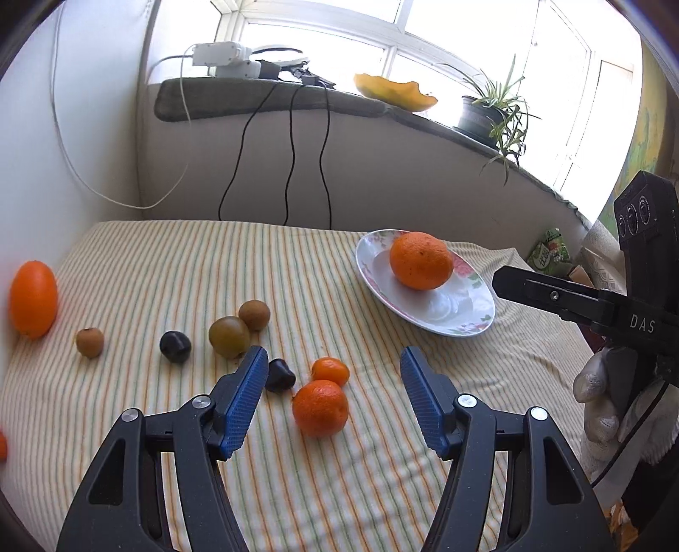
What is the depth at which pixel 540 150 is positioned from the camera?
1253mm

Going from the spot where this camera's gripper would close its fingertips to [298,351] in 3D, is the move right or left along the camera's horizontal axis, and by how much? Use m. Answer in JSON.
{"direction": "left", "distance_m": 0.029}

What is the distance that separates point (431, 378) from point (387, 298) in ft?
0.58

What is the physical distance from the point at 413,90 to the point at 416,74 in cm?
89.9

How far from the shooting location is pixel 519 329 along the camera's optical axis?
0.29m

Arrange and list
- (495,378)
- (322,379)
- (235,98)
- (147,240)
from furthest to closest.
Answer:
1. (235,98)
2. (147,240)
3. (495,378)
4. (322,379)

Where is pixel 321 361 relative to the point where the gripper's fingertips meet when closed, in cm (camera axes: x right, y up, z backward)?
(-0.9, -2.2, -5.4)

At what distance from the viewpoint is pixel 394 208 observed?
54.9 centimetres

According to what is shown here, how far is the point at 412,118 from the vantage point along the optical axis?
415 mm

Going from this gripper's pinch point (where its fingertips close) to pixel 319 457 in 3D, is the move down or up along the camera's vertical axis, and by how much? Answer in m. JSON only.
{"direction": "down", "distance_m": 0.079}

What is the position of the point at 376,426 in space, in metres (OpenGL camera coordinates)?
(0.030, -0.104, -0.167)

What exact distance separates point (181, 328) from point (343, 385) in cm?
14.1

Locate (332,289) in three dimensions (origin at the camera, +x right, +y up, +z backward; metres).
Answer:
(-0.002, -0.007, -0.270)

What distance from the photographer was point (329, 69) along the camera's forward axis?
889mm

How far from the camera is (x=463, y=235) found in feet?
2.11

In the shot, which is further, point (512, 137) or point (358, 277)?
point (512, 137)

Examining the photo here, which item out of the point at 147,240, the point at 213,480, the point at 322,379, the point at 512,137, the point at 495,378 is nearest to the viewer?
the point at 213,480

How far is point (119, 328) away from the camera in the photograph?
0.17 m

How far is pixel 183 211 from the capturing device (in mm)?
433

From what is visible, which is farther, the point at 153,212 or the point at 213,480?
the point at 153,212

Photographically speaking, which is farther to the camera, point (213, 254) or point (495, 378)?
point (213, 254)

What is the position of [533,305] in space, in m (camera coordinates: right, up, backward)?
(0.108, -0.012, -0.111)

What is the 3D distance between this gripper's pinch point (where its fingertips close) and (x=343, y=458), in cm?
8.3

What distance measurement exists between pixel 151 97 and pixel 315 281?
44.2 cm

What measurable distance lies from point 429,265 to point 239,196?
14.05 inches

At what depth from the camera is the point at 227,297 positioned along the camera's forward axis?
23.0 centimetres

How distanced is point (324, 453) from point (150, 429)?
12.1 centimetres
